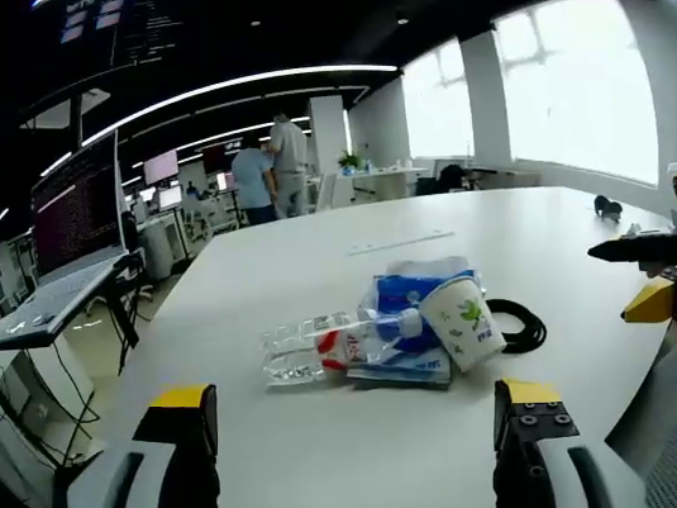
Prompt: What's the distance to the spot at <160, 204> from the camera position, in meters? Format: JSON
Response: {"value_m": 2.962}

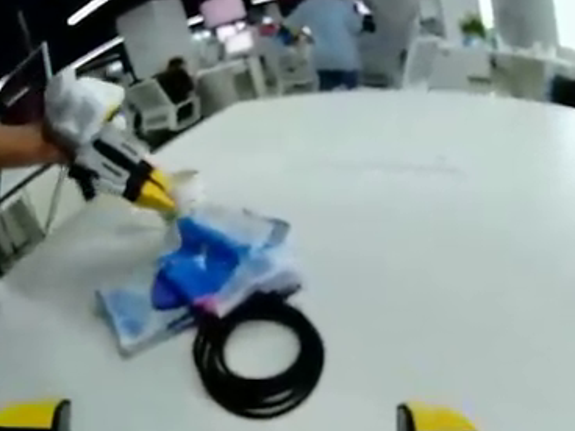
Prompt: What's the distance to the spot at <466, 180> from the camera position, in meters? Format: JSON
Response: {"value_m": 0.438}

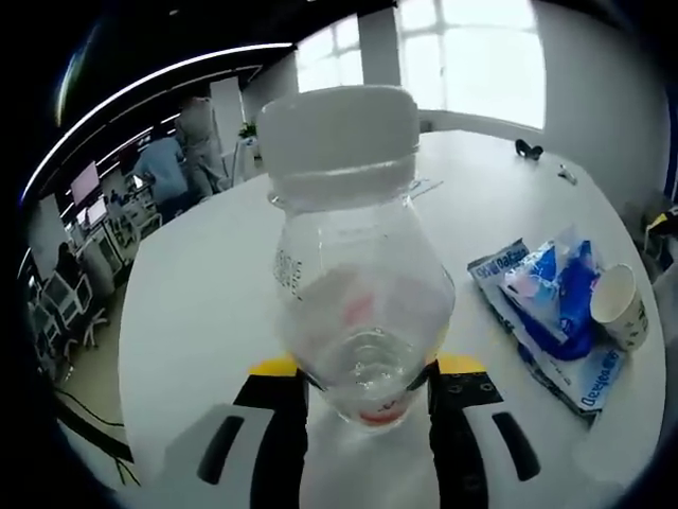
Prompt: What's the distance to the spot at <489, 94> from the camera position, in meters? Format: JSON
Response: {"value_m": 1.532}

